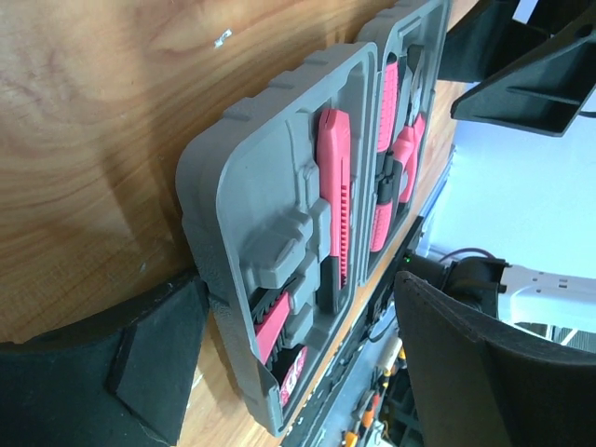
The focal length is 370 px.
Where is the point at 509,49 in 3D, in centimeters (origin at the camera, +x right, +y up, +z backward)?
(16.5, 14.2, -28.8)

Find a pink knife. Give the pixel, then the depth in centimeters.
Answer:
[335,186], 19.0 centimeters

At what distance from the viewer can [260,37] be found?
0.13 metres

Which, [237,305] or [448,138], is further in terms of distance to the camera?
[448,138]

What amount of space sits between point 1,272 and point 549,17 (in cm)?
35.5

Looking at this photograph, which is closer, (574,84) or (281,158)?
(281,158)

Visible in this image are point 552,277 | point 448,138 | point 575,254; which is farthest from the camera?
point 575,254

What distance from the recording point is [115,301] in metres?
0.12

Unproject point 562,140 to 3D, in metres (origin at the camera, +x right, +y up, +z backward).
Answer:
(0.443, 0.148, -0.614)

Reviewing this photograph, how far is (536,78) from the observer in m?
0.23

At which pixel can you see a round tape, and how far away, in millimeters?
(293, 378), 223 millimeters

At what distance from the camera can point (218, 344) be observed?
182 millimetres

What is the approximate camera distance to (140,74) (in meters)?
0.10

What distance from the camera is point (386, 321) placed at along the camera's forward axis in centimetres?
64.3

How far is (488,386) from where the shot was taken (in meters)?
0.07

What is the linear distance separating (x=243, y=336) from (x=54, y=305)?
7.0 centimetres

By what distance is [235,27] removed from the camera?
0.12 m

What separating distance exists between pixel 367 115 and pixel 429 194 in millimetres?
477

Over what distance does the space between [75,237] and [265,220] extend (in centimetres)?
7.8
